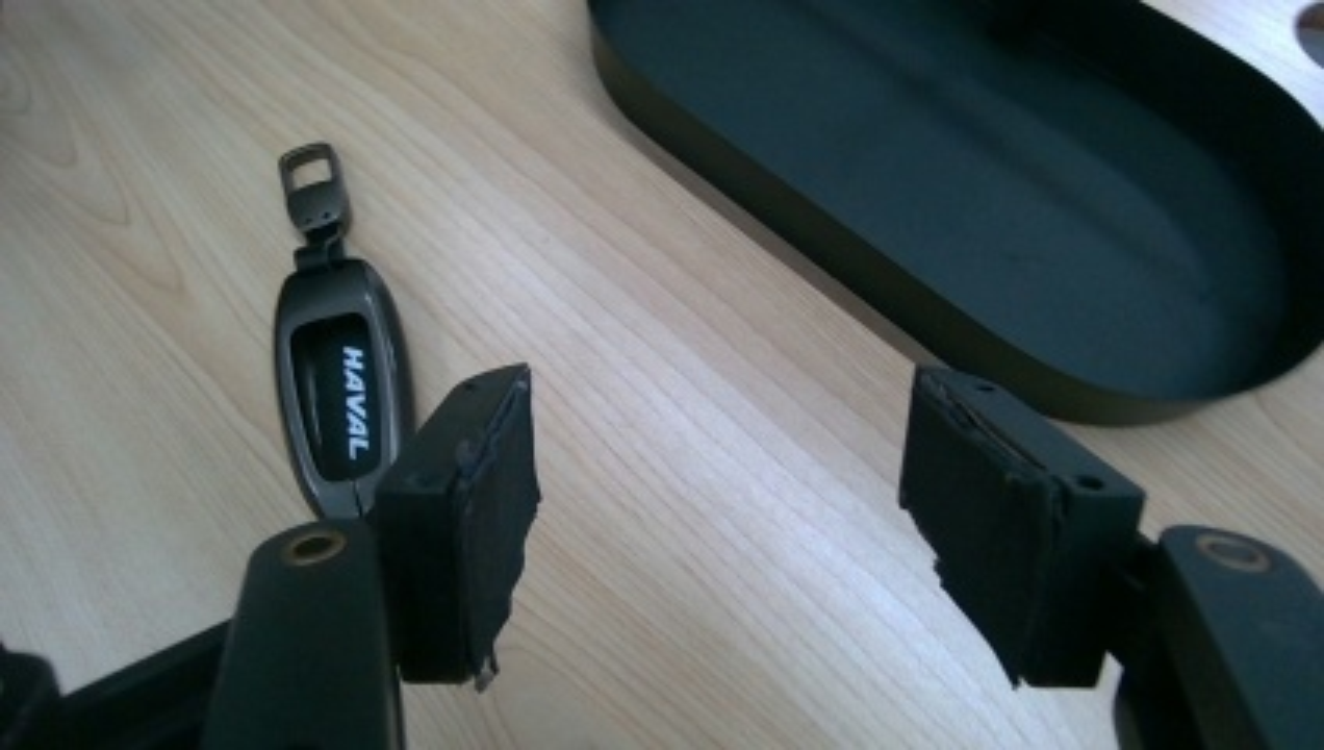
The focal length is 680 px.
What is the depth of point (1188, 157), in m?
0.264
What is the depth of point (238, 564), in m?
0.207
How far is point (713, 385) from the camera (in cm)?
23.0
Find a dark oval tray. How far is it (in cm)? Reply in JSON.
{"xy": [1032, 164], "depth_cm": 26.3}
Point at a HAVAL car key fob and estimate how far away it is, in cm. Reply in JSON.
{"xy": [341, 367], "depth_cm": 21.2}
